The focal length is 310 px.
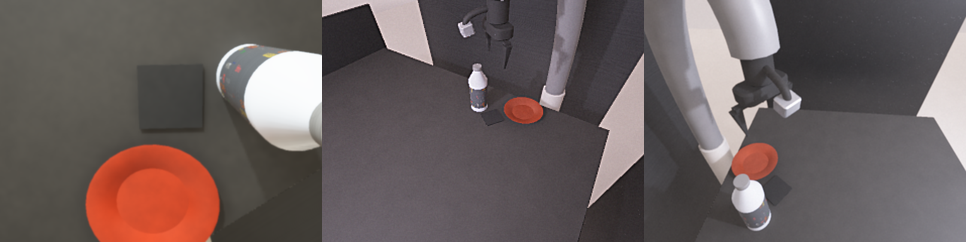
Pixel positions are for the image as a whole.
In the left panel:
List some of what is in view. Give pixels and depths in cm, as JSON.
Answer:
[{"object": "plate", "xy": [153, 204], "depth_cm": 36.4}, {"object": "bottle", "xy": [298, 101], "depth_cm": 17.8}]

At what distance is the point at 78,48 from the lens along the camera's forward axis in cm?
31.7

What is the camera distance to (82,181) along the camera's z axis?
35.9 cm

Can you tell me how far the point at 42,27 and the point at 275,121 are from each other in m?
0.242

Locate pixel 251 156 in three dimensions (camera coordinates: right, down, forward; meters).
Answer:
(0.100, 0.039, 0.353)

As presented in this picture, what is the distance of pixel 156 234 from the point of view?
14.73 inches

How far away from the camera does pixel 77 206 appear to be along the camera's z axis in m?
0.368

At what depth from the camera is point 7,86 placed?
0.327 metres

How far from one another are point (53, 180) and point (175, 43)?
0.204 meters

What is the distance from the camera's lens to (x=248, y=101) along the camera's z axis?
21.5 centimetres

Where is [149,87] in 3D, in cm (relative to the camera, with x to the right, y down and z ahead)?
(-1.1, -3.4, 32.5)

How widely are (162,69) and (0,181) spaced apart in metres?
0.225

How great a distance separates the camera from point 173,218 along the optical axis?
369 mm

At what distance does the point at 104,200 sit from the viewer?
35.4 cm
